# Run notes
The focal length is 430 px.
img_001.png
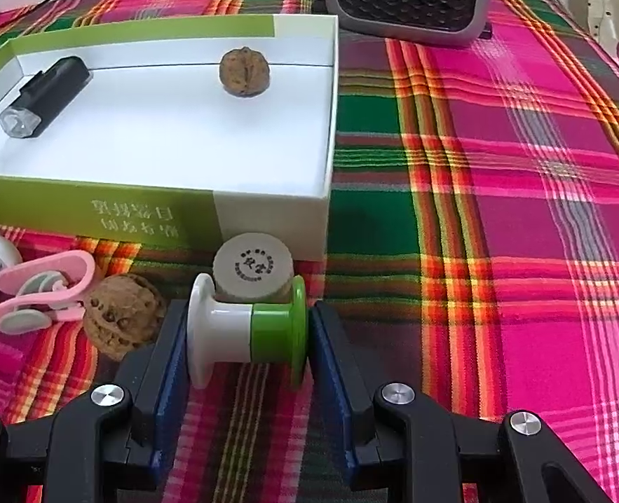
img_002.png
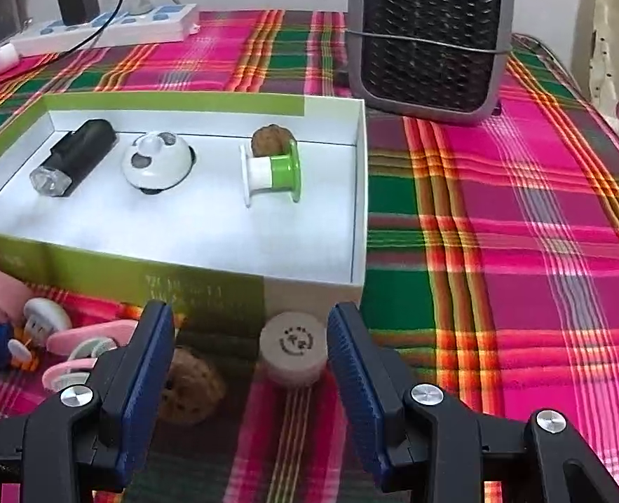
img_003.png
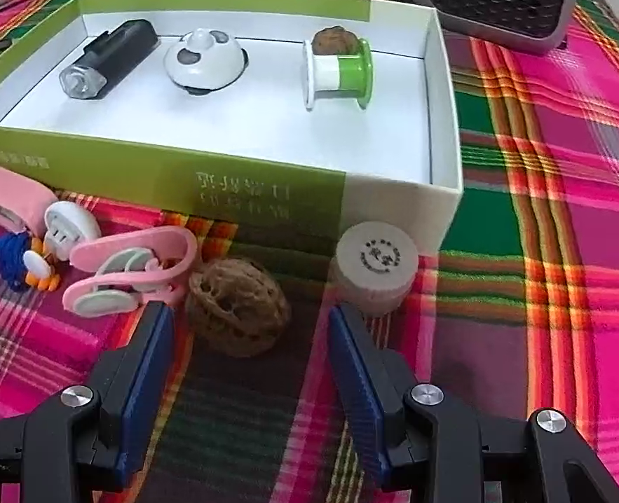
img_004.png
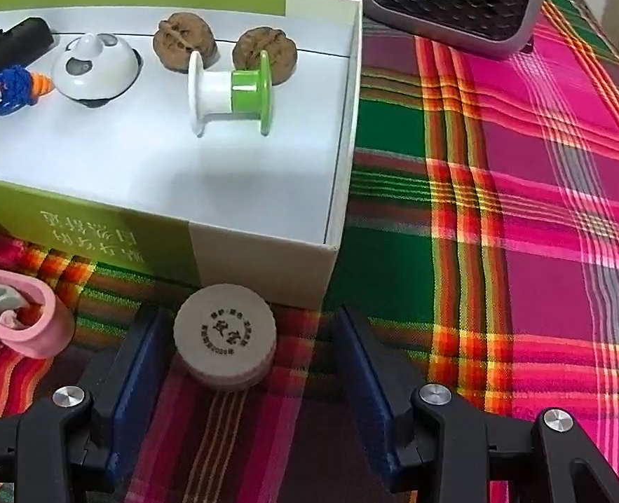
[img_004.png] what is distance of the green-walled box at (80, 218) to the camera 10.8 cm
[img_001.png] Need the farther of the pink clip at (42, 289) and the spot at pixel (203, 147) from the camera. the spot at pixel (203, 147)
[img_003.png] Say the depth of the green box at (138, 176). 14.8 cm
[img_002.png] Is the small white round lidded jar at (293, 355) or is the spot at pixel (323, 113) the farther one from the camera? the spot at pixel (323, 113)
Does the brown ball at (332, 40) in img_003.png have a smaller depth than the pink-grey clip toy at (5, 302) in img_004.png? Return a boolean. false
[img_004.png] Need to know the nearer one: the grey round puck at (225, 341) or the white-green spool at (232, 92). the grey round puck
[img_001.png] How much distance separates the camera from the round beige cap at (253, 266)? 14.1 cm
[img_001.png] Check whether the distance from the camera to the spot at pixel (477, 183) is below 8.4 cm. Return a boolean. false
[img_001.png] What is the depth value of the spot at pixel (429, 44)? 26.7 cm
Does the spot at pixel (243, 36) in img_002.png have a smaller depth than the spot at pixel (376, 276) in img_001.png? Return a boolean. false
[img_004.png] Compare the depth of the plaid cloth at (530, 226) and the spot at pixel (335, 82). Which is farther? the spot at pixel (335, 82)
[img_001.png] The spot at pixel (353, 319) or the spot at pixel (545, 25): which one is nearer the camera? the spot at pixel (353, 319)
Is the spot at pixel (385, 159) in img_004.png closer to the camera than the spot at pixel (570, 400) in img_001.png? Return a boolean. false
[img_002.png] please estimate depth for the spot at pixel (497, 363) 17.3 cm
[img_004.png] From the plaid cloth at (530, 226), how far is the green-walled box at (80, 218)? 16.2 cm
